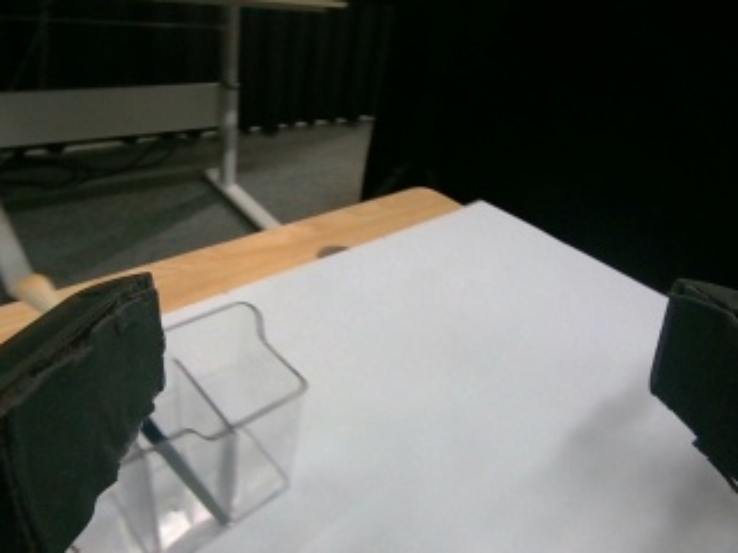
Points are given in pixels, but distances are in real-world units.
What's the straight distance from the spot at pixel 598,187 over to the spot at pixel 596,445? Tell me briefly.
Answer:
Looks like 101 cm.
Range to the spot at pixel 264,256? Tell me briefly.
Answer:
Close to 53 cm.
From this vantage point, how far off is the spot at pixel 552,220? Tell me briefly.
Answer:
Around 136 cm.
